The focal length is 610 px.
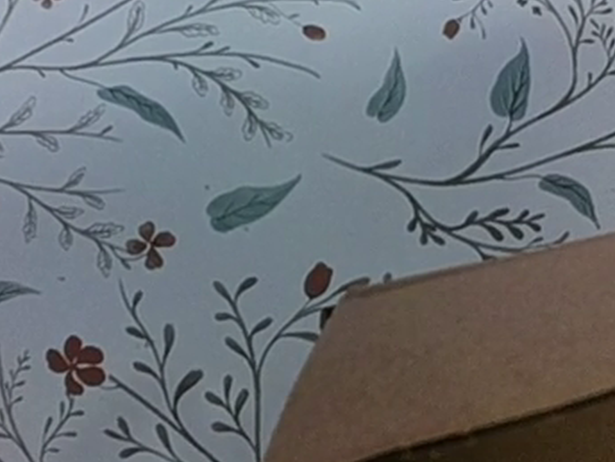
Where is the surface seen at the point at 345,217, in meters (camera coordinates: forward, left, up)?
(0.195, -0.012, 0.004)

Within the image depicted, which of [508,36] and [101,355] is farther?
[508,36]

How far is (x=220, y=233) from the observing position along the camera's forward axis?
19.3 centimetres

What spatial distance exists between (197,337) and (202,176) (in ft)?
0.17

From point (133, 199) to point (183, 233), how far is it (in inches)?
0.80

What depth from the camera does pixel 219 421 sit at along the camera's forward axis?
0.18 m

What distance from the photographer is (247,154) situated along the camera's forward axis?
19.7cm

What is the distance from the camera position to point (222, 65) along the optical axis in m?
0.20

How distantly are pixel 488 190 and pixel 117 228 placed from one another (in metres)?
0.12

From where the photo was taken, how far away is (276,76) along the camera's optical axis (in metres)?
0.20

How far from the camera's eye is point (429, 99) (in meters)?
0.20

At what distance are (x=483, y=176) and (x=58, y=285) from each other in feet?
0.48

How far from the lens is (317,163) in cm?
19.7

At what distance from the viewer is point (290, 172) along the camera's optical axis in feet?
0.64

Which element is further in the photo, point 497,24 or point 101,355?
point 497,24

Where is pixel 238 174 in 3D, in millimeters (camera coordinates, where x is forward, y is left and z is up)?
(196, 22, 18)

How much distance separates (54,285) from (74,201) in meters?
0.03

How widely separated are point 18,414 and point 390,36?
0.595 ft

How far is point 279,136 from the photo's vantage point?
0.649 ft

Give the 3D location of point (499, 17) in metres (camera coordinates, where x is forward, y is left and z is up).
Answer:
(0.207, -0.071, 0.078)
